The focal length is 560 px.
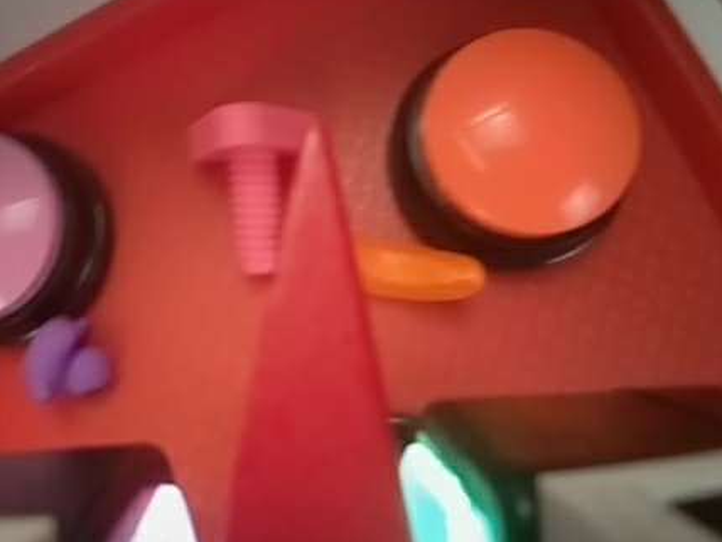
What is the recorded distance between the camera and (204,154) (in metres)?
0.191

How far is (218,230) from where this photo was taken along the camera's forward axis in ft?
0.715

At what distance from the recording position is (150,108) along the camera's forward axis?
224mm

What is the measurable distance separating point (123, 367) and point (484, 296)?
14.3 cm

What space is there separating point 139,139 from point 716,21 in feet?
0.809

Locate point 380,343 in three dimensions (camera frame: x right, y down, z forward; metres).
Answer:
(0.008, 0.028, 0.214)

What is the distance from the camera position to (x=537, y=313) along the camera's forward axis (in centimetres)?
21.7

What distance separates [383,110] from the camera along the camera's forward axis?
8.86 inches

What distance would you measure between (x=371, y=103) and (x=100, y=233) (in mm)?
119

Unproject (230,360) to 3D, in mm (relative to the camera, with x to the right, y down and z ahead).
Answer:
(-50, 35, 212)

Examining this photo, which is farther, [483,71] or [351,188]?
[351,188]

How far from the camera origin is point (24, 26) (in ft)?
0.694

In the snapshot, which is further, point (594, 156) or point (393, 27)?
point (393, 27)

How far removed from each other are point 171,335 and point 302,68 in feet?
0.394

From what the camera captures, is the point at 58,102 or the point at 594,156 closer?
the point at 594,156

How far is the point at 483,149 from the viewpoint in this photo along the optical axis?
18.7 centimetres

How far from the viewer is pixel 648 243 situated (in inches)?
8.71

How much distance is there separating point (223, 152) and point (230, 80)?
0.057 m

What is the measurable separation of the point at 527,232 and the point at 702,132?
0.288ft

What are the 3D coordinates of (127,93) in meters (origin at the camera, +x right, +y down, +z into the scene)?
(-0.097, -0.075, 0.225)

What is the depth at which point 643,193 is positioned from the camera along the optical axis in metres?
0.223
